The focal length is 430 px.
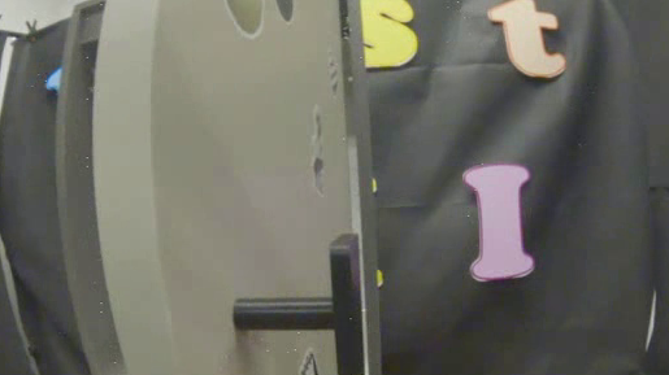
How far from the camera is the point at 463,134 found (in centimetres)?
86.0

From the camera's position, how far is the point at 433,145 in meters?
0.869

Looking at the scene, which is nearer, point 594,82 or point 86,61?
point 86,61

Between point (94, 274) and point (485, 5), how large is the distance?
1.015 meters

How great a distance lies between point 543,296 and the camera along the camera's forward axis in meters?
0.805

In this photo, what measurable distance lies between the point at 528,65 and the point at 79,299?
38.75 inches

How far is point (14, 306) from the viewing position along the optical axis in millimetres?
902

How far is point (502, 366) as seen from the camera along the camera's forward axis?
800 millimetres

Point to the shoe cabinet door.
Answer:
(214, 221)

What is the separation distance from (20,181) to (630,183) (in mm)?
1532

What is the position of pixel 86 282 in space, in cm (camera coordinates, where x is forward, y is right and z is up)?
(49.6, -33.9, -12.9)

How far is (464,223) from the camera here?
2.747 ft

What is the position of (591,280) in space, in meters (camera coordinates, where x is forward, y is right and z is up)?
(0.796, 0.568, -0.208)

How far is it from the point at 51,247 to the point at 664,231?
4.972 ft

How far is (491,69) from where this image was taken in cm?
86.9

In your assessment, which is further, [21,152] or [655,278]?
[21,152]

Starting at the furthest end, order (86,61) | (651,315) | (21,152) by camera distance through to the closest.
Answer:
(21,152)
(651,315)
(86,61)

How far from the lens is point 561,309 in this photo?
798mm
